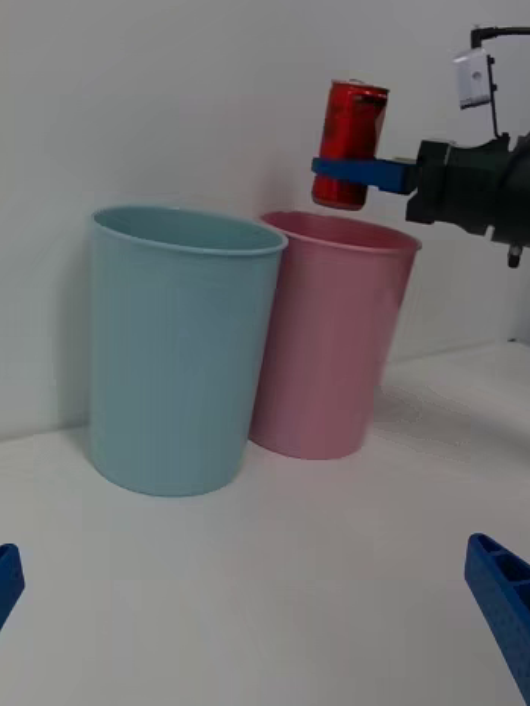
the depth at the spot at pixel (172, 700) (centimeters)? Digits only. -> 30.7
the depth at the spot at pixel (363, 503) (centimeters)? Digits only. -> 51.6
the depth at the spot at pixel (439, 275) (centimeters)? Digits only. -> 85.5
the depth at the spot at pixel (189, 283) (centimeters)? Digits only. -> 41.2
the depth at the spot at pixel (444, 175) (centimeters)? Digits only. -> 44.4
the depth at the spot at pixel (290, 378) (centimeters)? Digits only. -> 54.8
